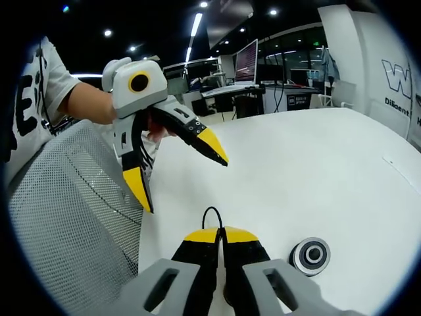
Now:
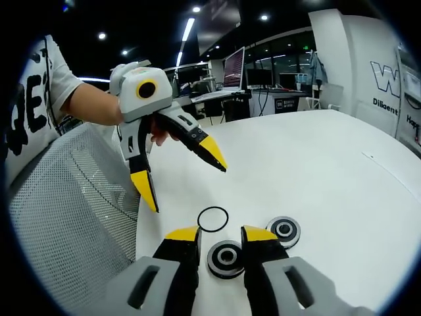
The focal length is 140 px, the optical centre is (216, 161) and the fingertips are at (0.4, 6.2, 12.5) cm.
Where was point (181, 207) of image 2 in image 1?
[180, 208]
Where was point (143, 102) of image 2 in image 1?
[136, 96]
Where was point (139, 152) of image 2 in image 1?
[133, 148]
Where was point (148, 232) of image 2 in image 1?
[149, 237]
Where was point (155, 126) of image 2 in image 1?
[152, 122]
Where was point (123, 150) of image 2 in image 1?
[116, 147]
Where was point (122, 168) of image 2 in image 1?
[117, 167]
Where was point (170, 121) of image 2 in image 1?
[166, 115]
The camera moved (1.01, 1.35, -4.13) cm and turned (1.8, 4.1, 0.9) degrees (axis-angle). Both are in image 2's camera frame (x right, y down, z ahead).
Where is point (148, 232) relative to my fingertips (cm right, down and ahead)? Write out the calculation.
In image 1: (149, 237)
Lens distortion: too large to triangulate
Depth ≈ 16.6 cm
Right of the camera ≈ -9.8 cm
Down from the camera ≈ 10.3 cm
Offset = (right, down, depth) - fingertips = (-9.8, 10.3, 16.6) - (0.4, 6.2, 12.5) = (-10.2, 4.1, 4.1) cm
Would closing now pinch that exact spot? no
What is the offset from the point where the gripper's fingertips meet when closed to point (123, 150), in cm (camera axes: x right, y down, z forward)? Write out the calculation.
In image 1: (116, 147)
Lens distortion: noticeable, but triangulation still works here
Corrected for the turn = (116, 147) rotated by (-1.8, -4.1, -0.9) degrees = (100, 153)
Disparity in x = 100 - 123 = -23 px
Pixels from centre = 100 - 216 = -116 px
Depth = (focal length × move right - pixels from centre × move ahead) / disparity = (140 × 1.01 - (-116) × (-4.13)) / (-23) = (141.4 - 479.08) / (-23) = -337.68 / (-23) = 14.7 cm
Right of the camera ≈ -11.7 cm
Down from the camera ≈ -1.4 cm
Offset = (right, down, depth) - fingertips = (-11.7, -1.4, 14.7) - (0.4, 6.2, 12.5) = (-12.1, -7.6, 2.2) cm
Would closing now pinch that exact spot? no
